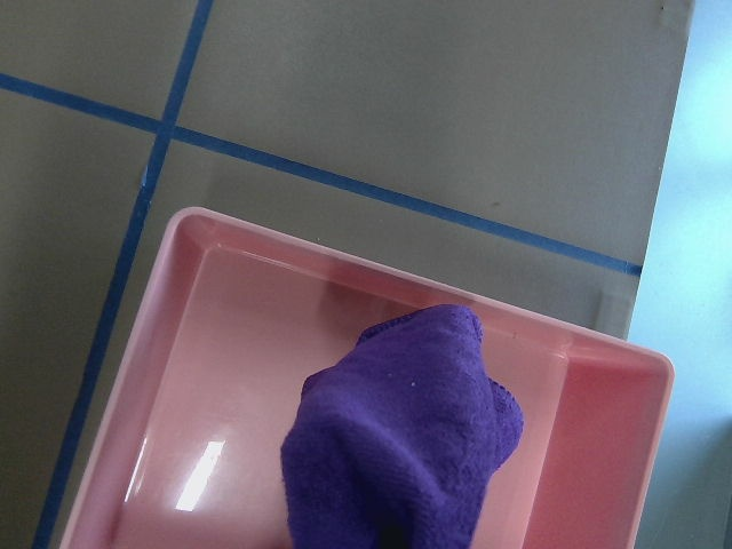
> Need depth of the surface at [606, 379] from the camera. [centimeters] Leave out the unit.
38.7
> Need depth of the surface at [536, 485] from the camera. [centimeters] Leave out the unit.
42.2
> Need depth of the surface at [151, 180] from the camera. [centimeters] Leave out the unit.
38.2
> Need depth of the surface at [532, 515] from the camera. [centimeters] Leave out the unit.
41.9
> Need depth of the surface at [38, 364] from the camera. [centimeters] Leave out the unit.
36.3
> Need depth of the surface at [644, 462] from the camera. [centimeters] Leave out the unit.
33.3
